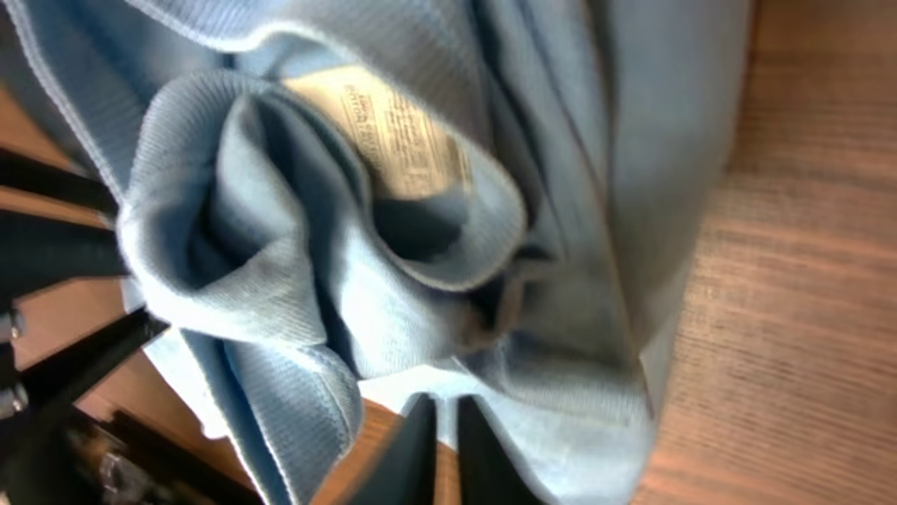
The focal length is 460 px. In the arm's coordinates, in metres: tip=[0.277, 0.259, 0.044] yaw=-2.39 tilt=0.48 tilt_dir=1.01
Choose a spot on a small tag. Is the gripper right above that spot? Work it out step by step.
Small tag: at (412, 155)
Where the gripper would land: (481, 356)
Offset right in the image ≈ -0.015 m
Offset up in the image ≈ 0.050 m
Image right, in the arm's axes = (cos(yaw), sin(yaw)) = (cos(-2.39), sin(-2.39)) = (-0.731, -0.683)
Image up, in the arm's axes = (-sin(yaw), cos(yaw)) = (0.683, -0.731)
Move = offset right · image right + offset up · image up = -0.015 · (-0.731, -0.683) + 0.050 · (0.683, -0.731) = (0.045, -0.026) m
Goal = tip + move = (0.277, 0.259) + (0.045, -0.026) = (0.322, 0.233) m
Distance to move = √(0.045² + (-0.026)²) = 0.052 m
Lined up (within 0.02 m)? 0.052 ≥ 0.02, so no
